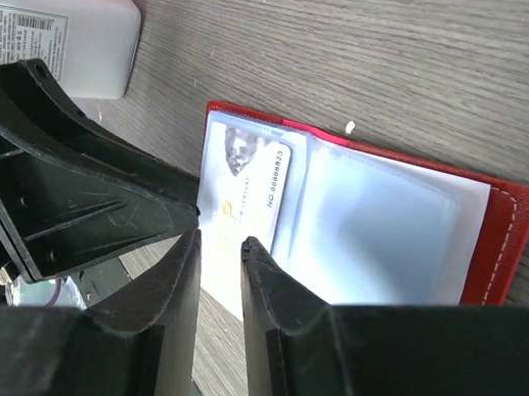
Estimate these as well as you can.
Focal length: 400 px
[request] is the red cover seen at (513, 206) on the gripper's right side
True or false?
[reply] true
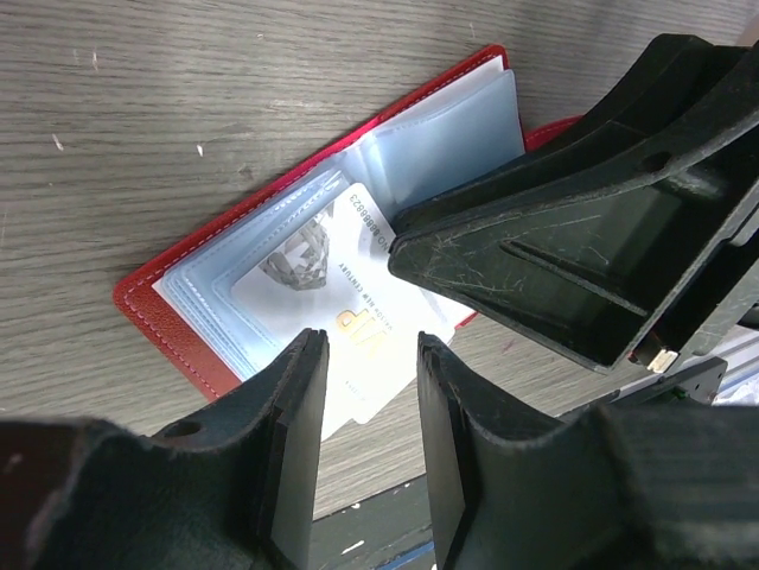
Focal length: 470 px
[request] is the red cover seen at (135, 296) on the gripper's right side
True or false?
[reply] false
